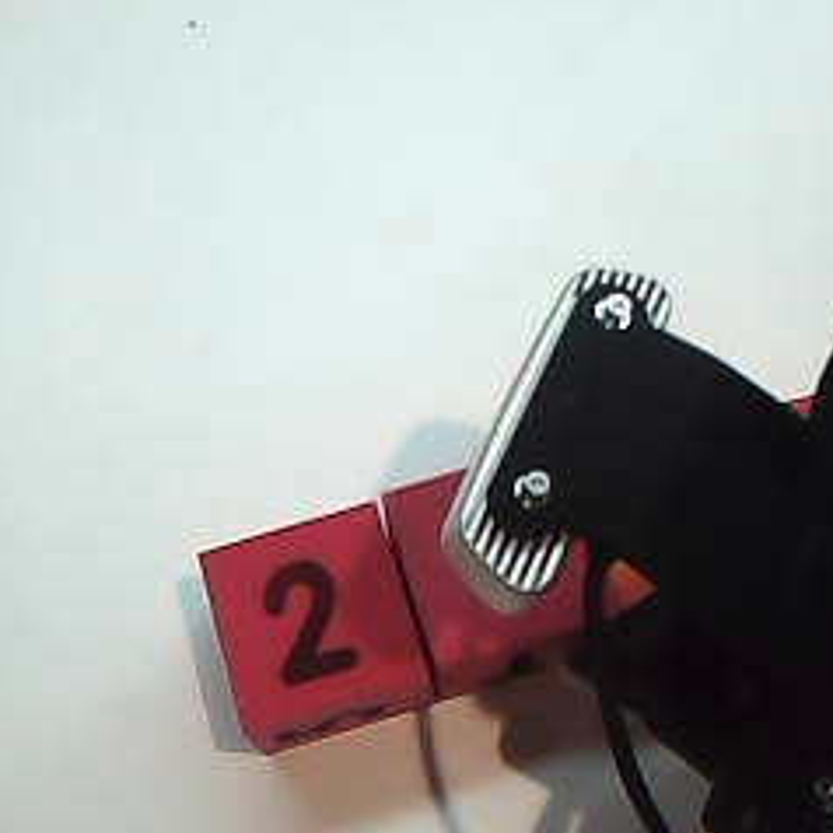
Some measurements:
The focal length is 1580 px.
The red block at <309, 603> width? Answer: 5.0 cm, roughly.
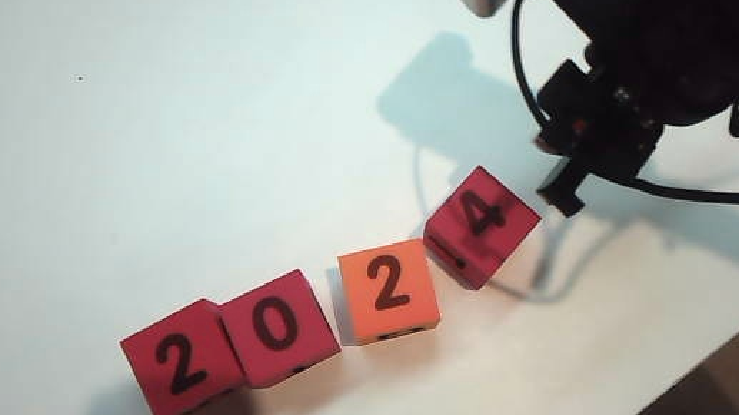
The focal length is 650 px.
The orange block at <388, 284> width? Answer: 4.9 cm, roughly.
